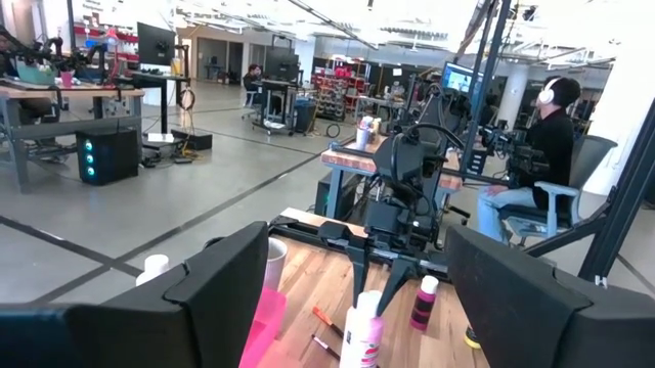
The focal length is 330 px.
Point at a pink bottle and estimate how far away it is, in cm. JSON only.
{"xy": [364, 325], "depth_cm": 42.1}
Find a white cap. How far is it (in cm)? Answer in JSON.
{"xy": [431, 282], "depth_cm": 60.4}
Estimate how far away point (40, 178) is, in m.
3.158
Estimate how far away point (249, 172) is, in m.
4.195
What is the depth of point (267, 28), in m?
5.365
